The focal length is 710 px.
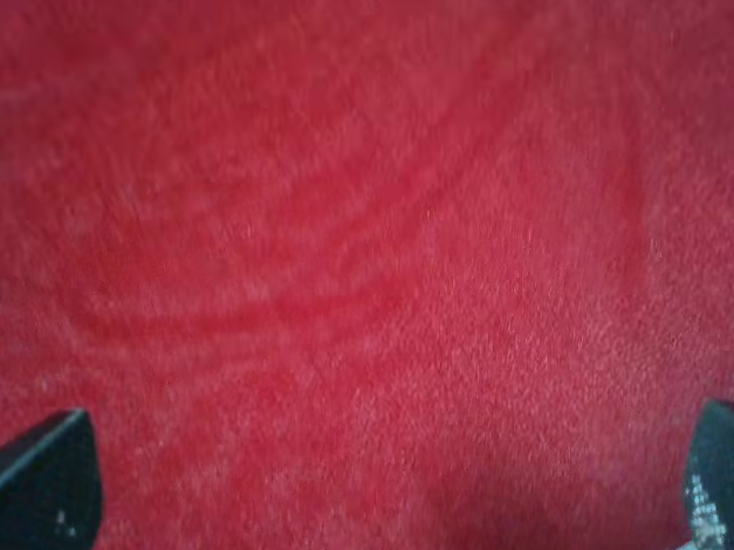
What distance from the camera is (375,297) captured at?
32.9 centimetres

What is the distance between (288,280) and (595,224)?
0.147 meters

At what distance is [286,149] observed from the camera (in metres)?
0.343

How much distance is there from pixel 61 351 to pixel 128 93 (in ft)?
0.417

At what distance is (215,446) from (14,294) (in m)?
0.116

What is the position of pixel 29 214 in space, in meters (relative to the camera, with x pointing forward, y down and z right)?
(0.334, -0.028, -0.157)

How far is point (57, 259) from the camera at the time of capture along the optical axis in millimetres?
330

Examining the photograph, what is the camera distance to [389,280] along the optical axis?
0.331 meters

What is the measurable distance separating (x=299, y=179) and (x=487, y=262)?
0.098 meters

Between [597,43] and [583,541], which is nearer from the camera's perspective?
[583,541]

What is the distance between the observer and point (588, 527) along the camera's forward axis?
1.028ft

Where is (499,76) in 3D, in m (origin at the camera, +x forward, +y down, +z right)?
(0.352, -0.098, 0.065)

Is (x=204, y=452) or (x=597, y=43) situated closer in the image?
(x=204, y=452)

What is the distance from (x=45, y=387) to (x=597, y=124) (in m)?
0.285

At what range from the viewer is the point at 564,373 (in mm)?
325

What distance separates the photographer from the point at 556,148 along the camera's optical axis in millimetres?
346

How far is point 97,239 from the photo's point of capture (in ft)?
1.091

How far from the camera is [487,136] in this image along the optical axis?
1.135 ft

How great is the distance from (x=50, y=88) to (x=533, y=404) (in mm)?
273

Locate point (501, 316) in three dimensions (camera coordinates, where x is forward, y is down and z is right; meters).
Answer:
(0.329, 0.019, 0.062)
